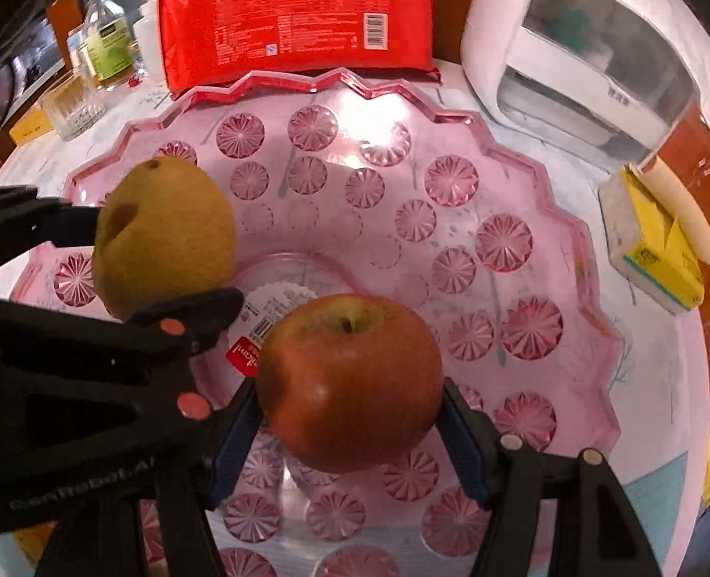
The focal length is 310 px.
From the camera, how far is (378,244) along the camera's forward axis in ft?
0.543

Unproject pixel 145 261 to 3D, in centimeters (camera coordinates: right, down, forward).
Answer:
(-6.7, -0.9, 8.0)

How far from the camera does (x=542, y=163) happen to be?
23.9 cm

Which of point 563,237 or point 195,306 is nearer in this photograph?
point 195,306

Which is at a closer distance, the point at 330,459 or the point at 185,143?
the point at 330,459

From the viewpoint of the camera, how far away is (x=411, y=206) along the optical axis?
0.160 m

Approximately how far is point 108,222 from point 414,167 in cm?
15.1

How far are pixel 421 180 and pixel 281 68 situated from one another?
0.201 meters

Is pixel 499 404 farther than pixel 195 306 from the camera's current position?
Yes

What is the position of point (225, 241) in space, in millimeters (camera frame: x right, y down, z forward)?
(-47, -17, 101)

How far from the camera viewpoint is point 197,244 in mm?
90

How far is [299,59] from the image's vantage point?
226 mm

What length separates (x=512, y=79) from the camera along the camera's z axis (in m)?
0.204

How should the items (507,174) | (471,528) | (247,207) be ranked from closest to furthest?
(471,528), (507,174), (247,207)

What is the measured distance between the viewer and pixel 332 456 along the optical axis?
8.3 centimetres

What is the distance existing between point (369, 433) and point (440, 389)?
2.8cm

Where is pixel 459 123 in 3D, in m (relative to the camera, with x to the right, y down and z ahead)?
(0.057, -0.090, 0.139)

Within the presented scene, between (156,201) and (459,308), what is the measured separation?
13.7cm

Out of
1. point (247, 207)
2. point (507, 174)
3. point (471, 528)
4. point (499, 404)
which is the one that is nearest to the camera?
point (471, 528)

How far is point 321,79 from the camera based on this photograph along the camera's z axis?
0.146 meters

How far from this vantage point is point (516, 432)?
95 mm

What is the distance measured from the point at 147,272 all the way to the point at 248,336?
69mm

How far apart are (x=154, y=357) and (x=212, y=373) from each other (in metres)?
0.082
